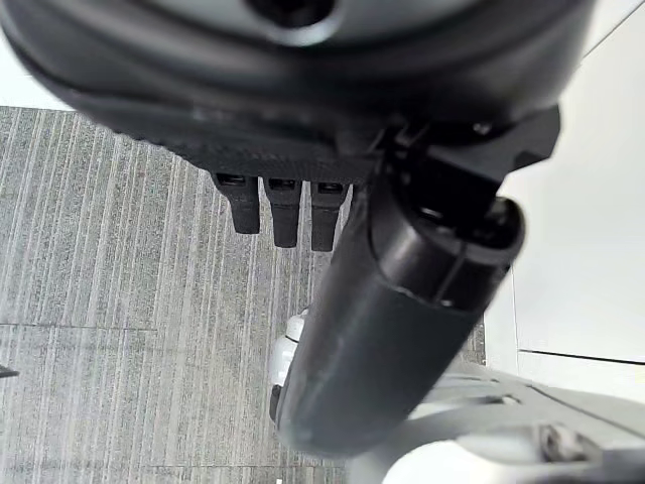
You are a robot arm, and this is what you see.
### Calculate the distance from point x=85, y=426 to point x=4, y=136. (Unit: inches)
21.8 inches.

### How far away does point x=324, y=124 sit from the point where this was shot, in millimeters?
53 millimeters.

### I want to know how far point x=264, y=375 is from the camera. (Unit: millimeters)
551 millimeters.

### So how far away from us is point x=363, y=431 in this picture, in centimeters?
7.6 centimeters.

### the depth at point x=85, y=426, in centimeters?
51.0 centimeters.

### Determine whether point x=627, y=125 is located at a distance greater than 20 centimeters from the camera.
Yes.

